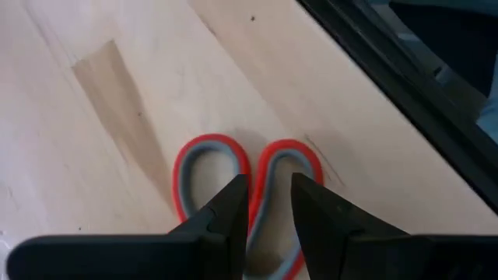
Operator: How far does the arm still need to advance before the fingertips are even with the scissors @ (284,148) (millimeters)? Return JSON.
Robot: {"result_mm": 21}
